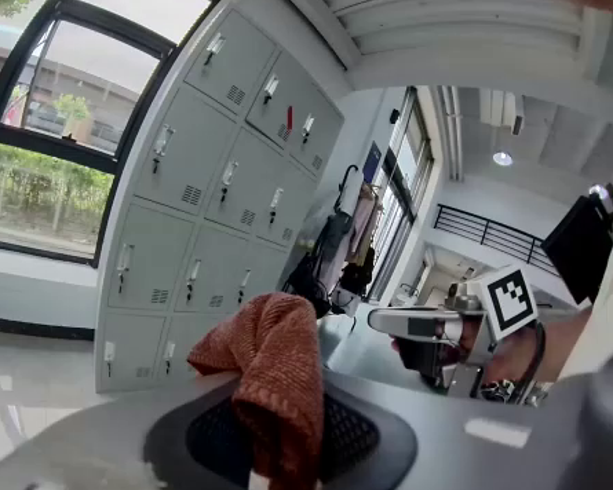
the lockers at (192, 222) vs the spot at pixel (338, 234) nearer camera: The lockers at (192, 222).
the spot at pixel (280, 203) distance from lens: 41.6 inches.
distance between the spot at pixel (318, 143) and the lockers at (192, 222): 32.3 inches.
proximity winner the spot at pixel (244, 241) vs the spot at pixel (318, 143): The spot at pixel (244, 241).
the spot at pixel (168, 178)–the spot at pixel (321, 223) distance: 52.7 inches.
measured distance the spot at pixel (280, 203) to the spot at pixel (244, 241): 10.8 inches.
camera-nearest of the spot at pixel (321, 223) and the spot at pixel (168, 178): The spot at pixel (168, 178).
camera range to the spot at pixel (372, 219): 70.3 inches.
